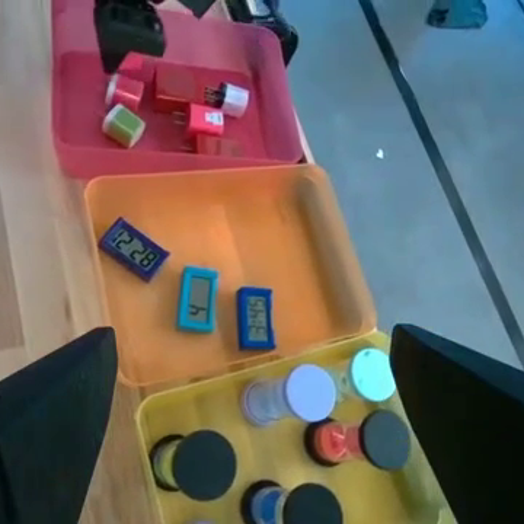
### What movement along the gripper's own three axes takes its tips to the yellow tray at (386, 497) (cm)? Answer in a sentence.
The TCP reaches the yellow tray at (386, 497) after a tool-frame translation of 15.6 centimeters right, 32.5 centimeters down and 25.6 centimeters forward.

### Project the fingertip-to-orange tray at (246, 223) vector onto the approach axis: how long is it (cm)? Answer in a sentence.
The fingertips would come level with the orange tray at (246, 223) after a forward move of 41.2 centimeters.

